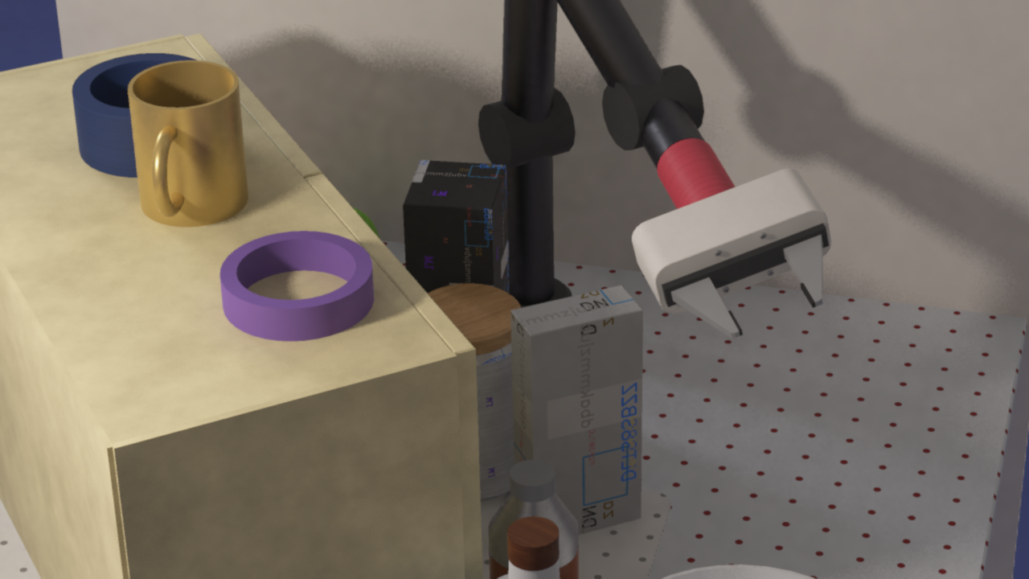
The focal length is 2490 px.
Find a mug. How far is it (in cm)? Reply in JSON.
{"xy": [188, 142], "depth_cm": 165.2}
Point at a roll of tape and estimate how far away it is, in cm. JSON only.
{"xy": [298, 312], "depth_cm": 154.8}
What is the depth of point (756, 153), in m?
2.06
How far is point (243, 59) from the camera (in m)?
2.15
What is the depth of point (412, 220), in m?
1.85
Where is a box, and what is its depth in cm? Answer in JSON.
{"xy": [582, 400], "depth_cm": 176.5}
